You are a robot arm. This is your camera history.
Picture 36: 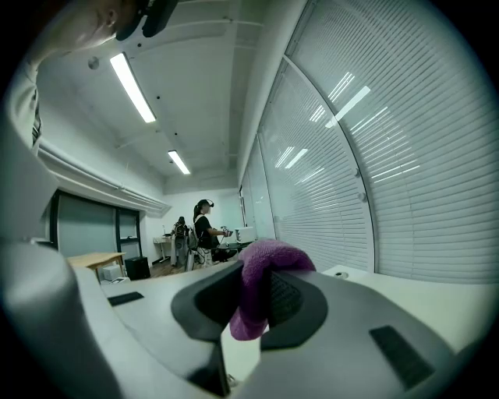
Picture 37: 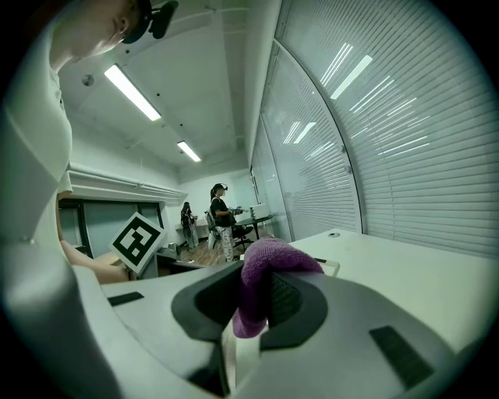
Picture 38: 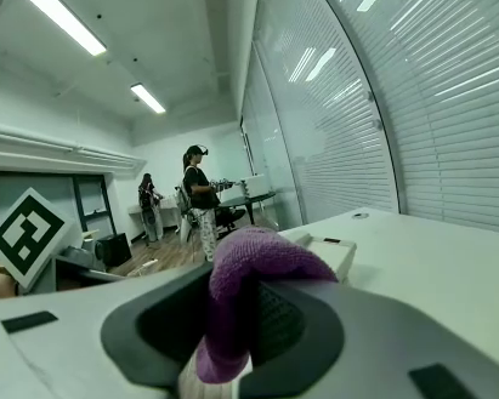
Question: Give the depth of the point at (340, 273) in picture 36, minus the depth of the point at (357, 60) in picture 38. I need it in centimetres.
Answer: -10.9

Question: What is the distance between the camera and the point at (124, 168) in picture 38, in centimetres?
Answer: 385.6

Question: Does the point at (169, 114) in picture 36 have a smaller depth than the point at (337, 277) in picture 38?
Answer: no

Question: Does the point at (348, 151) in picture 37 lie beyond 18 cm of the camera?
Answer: yes

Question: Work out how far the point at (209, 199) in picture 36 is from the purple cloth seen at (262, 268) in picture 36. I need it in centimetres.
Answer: 458.3

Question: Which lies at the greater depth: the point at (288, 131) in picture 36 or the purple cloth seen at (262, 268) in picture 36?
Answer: point at (288, 131) in picture 36

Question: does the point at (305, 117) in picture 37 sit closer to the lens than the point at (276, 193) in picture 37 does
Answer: yes

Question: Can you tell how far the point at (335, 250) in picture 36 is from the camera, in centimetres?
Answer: 54.7

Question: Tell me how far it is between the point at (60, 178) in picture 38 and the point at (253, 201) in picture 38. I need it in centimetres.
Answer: 343.8

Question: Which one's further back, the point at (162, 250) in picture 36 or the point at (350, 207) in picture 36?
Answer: point at (162, 250) in picture 36

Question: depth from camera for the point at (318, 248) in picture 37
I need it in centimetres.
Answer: 46.7

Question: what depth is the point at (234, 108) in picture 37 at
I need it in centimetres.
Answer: 254.4

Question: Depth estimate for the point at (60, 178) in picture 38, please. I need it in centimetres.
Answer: 227.9

